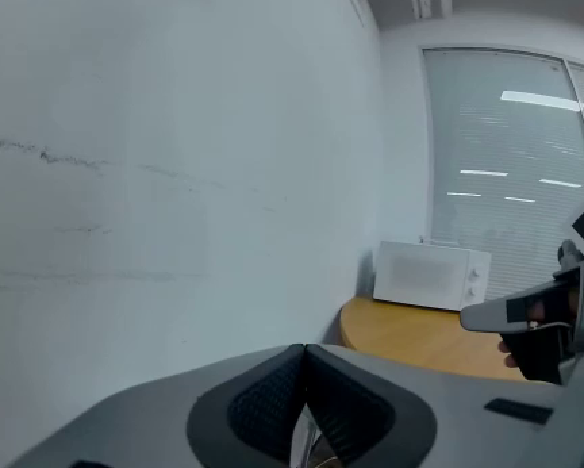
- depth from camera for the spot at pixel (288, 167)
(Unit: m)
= 0.371
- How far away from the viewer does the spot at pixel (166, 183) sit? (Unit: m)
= 0.200
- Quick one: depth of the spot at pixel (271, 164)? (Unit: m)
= 0.333
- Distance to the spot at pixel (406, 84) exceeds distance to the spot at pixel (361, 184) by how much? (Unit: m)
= 0.282
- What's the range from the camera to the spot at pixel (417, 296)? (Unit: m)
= 0.661
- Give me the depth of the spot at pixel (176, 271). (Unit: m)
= 0.213
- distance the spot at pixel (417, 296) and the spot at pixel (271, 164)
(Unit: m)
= 0.694
